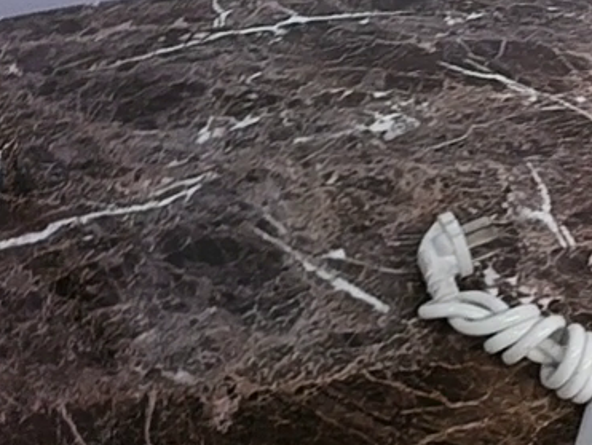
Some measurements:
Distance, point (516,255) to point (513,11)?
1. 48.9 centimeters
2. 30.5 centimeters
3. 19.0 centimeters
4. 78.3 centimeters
2.
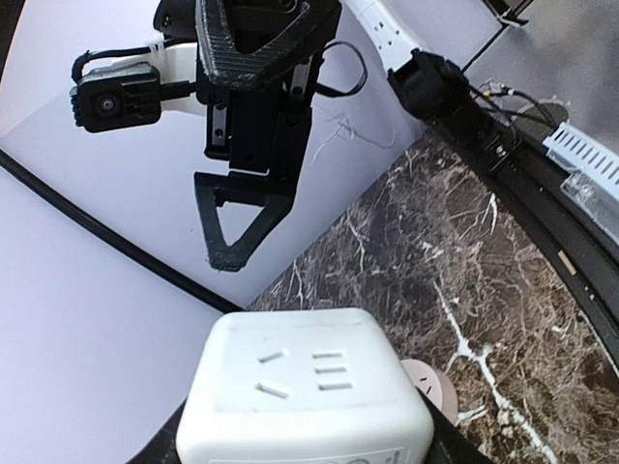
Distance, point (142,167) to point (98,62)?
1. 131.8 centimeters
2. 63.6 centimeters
2.
